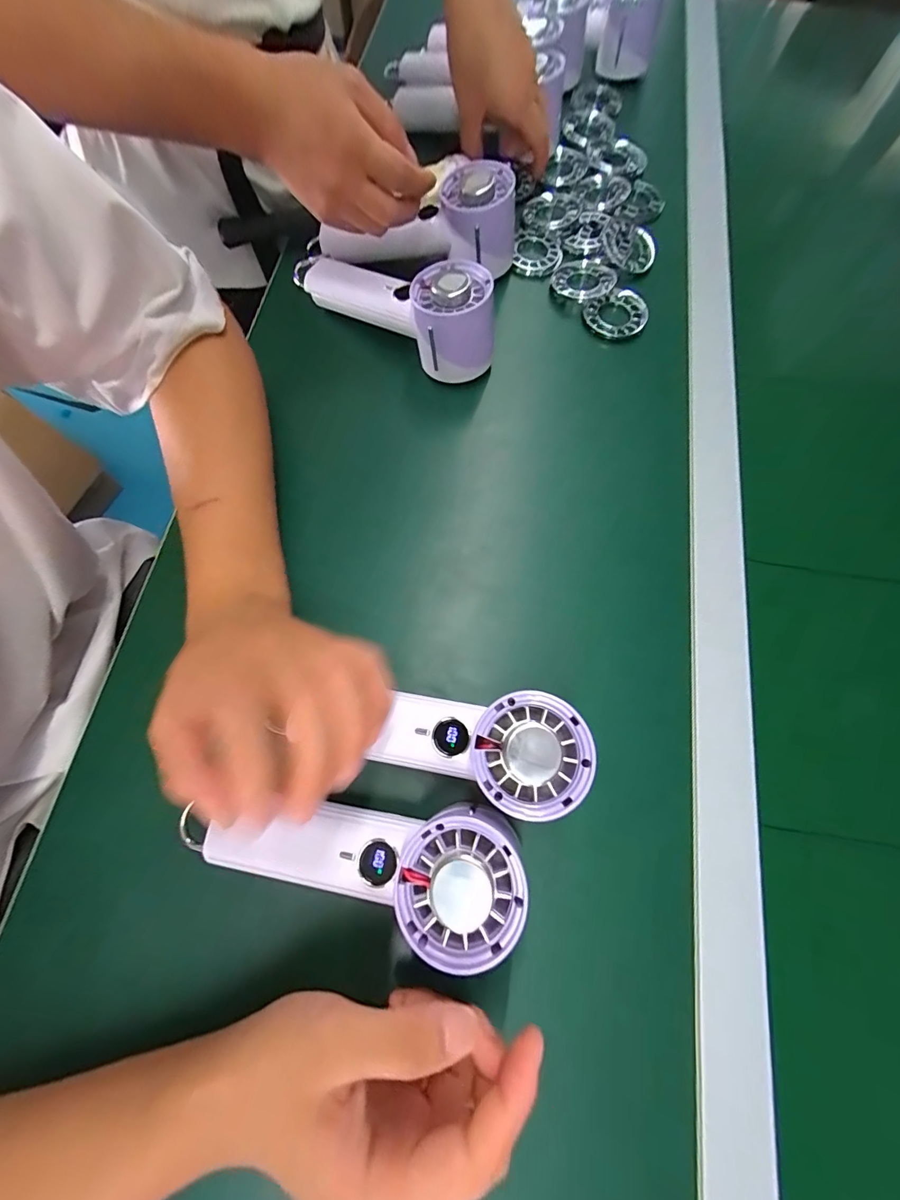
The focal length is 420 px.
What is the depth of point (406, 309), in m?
0.325
